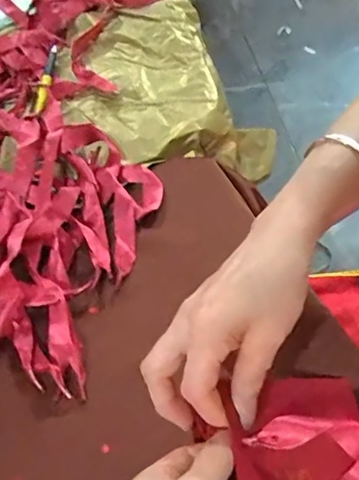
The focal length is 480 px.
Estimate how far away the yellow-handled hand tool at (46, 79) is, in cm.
54.5
